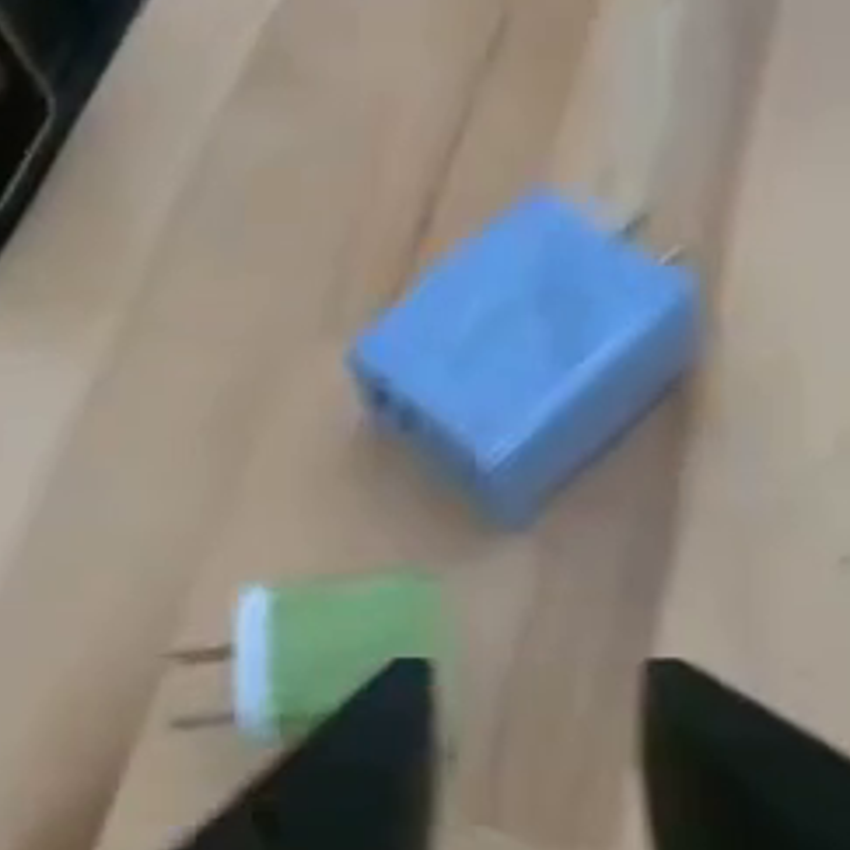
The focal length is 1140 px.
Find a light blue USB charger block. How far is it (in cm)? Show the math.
Location: (526, 351)
Edges: (444, 259), (618, 432)
Apparent size = √((618 − 444)² + (432 − 259)²) = 245 px
True size ≈ 4.8 cm
Distance = focal length × true size ÷ apparent size = 1140 × 4.8 ÷ 245 = 22.3 cm
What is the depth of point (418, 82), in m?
0.30
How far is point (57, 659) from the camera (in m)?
0.23
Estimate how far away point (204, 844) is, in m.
0.07
